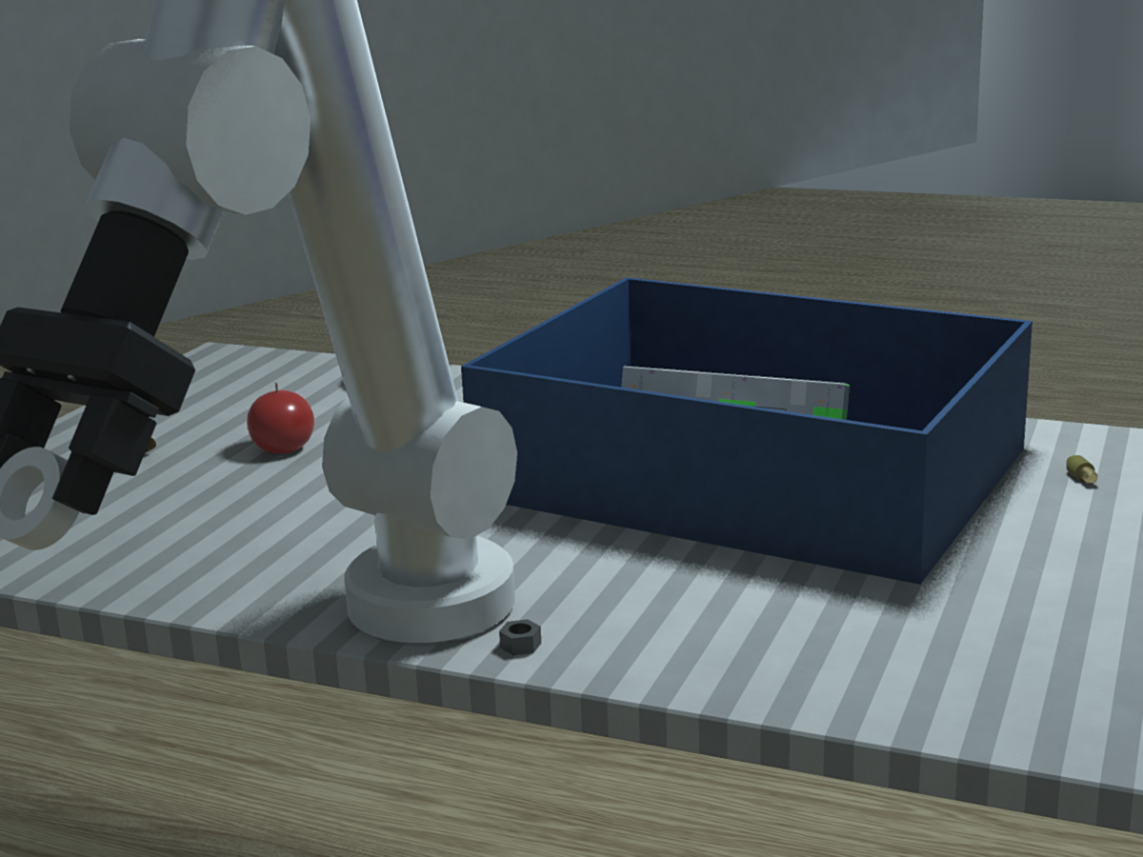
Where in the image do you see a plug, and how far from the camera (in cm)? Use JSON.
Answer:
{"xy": [1081, 468], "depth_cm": 133.0}

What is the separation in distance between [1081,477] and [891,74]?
16.743ft

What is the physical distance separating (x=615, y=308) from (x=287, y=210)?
332.6 cm

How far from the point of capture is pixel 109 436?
0.839 meters

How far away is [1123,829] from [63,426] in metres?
1.082

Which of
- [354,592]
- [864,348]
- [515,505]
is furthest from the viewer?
[864,348]

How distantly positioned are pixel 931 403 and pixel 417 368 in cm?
57.8

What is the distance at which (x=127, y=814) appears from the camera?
2.224 meters

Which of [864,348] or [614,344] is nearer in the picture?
[864,348]

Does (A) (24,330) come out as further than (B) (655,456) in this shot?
No

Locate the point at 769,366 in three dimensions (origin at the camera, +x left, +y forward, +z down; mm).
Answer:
(-190, 1505, -60)

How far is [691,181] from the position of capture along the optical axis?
222.78 inches

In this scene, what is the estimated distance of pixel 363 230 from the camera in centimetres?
99.3

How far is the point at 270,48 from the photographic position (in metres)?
0.914

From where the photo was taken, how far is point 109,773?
7.628 feet

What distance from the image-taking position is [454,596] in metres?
1.103

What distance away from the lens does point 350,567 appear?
1155mm

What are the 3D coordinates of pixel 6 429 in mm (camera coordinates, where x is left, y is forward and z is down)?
(317, 877, 1)
